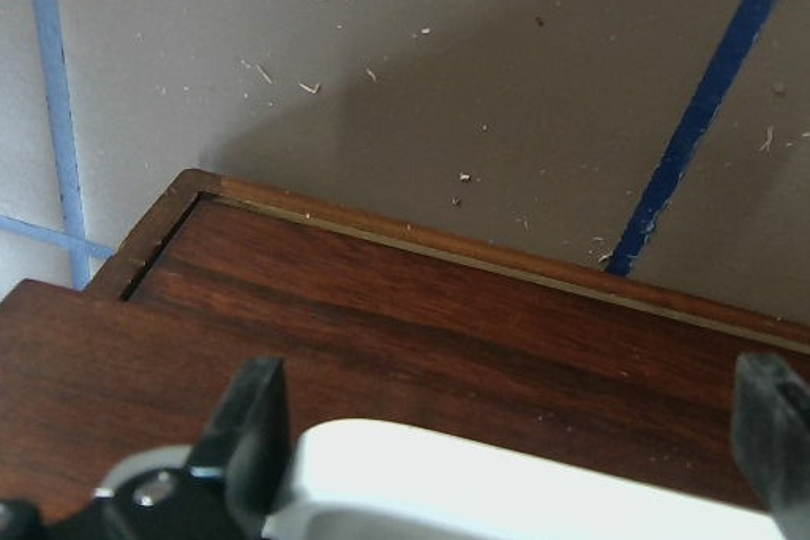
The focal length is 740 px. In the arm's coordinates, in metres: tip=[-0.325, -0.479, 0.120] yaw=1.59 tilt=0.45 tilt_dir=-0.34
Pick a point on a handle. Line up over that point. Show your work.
Handle: pixel (526, 501)
Where the gripper would land: (556, 89)
Offset right in the image: about 0.006 m (as if seen from straight overhead; perspective puts the point's pixel left of the landing spot)
Offset up in the image: about -0.016 m
Image right, in the arm's axes = (cos(yaw), sin(yaw)) = (cos(1.59), sin(1.59)) = (-0.019, 1.000)
Image up, in the arm's axes = (-sin(yaw), cos(yaw)) = (-1.000, -0.019)
Move = offset right * image right + offset up * image up = 0.006 * (-0.019, 1.000) + (-0.016) * (-1.000, -0.019) = (0.016, 0.006) m
Target = tip + move = (-0.325, -0.479) + (0.016, 0.006) = (-0.309, -0.473) m
Distance to move = sqrt(0.016^2 + 0.006^2) = 0.017 m
Lined up before moving (within 0.02 m)? 0.017 < 0.02, so yes
